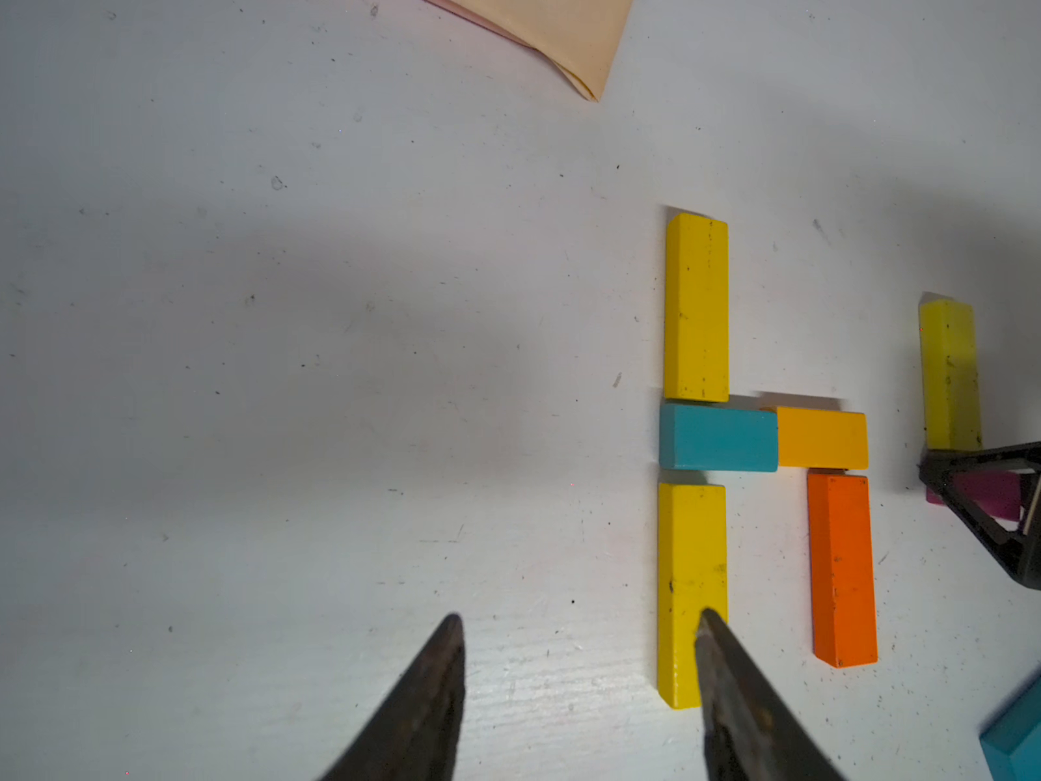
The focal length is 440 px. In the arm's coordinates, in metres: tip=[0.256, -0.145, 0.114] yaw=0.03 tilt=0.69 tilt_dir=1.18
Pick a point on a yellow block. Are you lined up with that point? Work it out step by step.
Yellow block: at (689, 508)
Where the gripper would land, going straight down: (500, 543)
Gap right in the picture: about 0.086 m
Gap up in the picture: about 0.012 m
Picture right, in the arm's axes = (cos(yaw), sin(yaw)) = (cos(0.03), sin(0.03)) = (1.000, 0.030)
Picture up, in the arm's axes = (-sin(yaw), cos(yaw)) = (-0.030, 1.000)
Move = gap right * picture right + gap up * picture up = 0.086 * (1.000, 0.030) + 0.012 * (-0.030, 1.000) = (0.086, 0.015) m
Goal = tip + move = (0.256, -0.145) + (0.086, 0.015) = (0.342, -0.130) m
Length of the move = sqrt(0.086^2 + 0.015^2) = 0.087 m
Lined up (within 0.02 m)? 0.087 >= 0.02, so no
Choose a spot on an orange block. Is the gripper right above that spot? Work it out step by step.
Orange block: at (841, 546)
Where the gripper would land, going straight down: (500, 543)
Gap right in the picture: about 0.177 m
Gap up in the picture: about -0.009 m
Picture right, in the arm's axes = (cos(yaw), sin(yaw)) = (cos(0.03), sin(0.03)) = (1.000, 0.030)
Picture up, in the arm's axes = (-sin(yaw), cos(yaw)) = (-0.030, 1.000)
Move = gap right * picture right + gap up * picture up = 0.177 * (1.000, 0.030) + (-0.009) * (-0.030, 1.000) = (0.177, -0.004) m
Goal = tip + move = (0.256, -0.145) + (0.177, -0.004) = (0.433, -0.149) m
Length of the move = sqrt(0.177^2 + (-0.004)^2) = 0.177 m
Lined up (within 0.02 m)? 0.177 >= 0.02, so no
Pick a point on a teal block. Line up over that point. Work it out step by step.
Teal block: at (711, 437)
Where the gripper would land, going straight down: (500, 543)
Gap right in the picture: about 0.099 m
Gap up in the picture: about 0.043 m
Picture right, in the arm's axes = (cos(yaw), sin(yaw)) = (cos(0.03), sin(0.03)) = (1.000, 0.030)
Picture up, in the arm's axes = (-sin(yaw), cos(yaw)) = (-0.030, 1.000)
Move = gap right * picture right + gap up * picture up = 0.099 * (1.000, 0.030) + 0.043 * (-0.030, 1.000) = (0.098, 0.046) m
Goal = tip + move = (0.256, -0.145) + (0.098, 0.046) = (0.354, -0.099) m
Length of the move = sqrt(0.098^2 + 0.046^2) = 0.108 m
Lined up before moving (within 0.02 m)? 0.108 >= 0.02, so no
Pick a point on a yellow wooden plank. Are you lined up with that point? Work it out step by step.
Yellow wooden plank: at (945, 318)
Where the gripper would land, going straight down: (500, 543)
Gap right in the picture: about 0.275 m
Gap up in the picture: about 0.114 m
Picture right, in the arm's axes = (cos(yaw), sin(yaw)) = (cos(0.03), sin(0.03)) = (1.000, 0.030)
Picture up, in the arm's axes = (-sin(yaw), cos(yaw)) = (-0.030, 1.000)
Move = gap right * picture right + gap up * picture up = 0.275 * (1.000, 0.030) + 0.114 * (-0.030, 1.000) = (0.272, 0.122) m
Goal = tip + move = (0.256, -0.145) + (0.272, 0.122) = (0.528, -0.023) m
Length of the move = sqrt(0.272^2 + 0.122^2) = 0.298 m
Lined up (within 0.02 m)? 0.298 >= 0.02, so no
